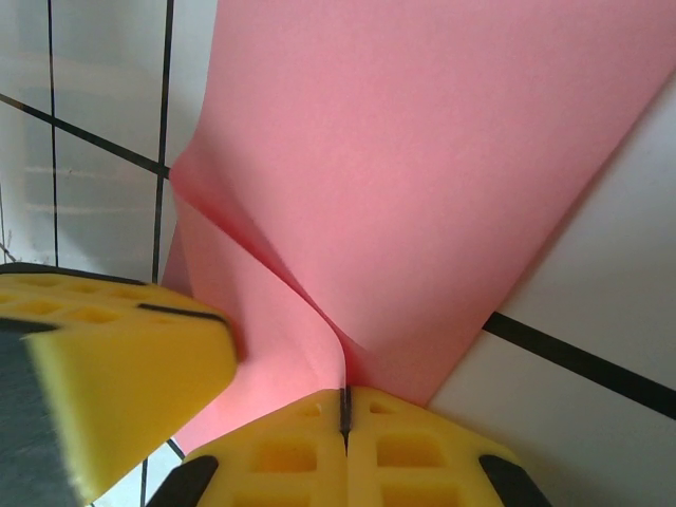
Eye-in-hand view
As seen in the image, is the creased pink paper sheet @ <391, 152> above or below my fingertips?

above

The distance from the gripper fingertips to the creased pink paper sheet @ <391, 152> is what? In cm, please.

6

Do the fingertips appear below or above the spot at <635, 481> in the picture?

above

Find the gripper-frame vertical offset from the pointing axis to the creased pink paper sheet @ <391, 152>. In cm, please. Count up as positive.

5

